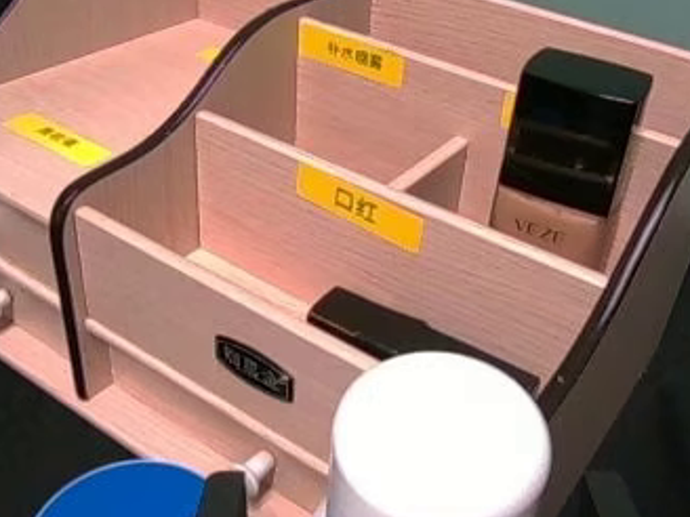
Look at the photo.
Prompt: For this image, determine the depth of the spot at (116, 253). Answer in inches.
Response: 10.5

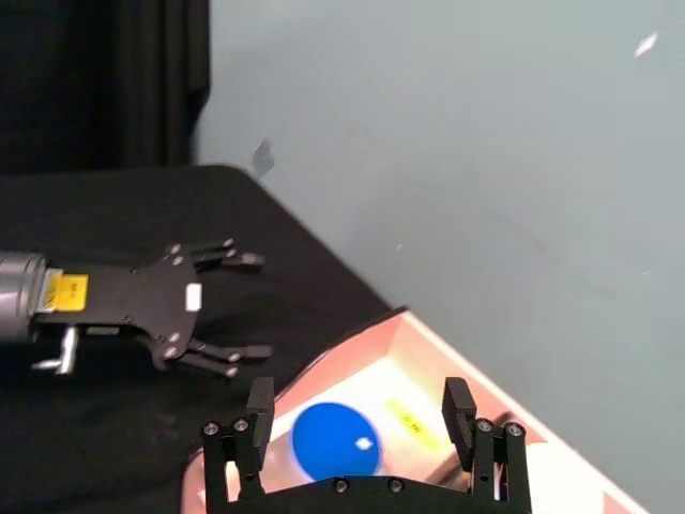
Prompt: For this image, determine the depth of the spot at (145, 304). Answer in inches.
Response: 11.1

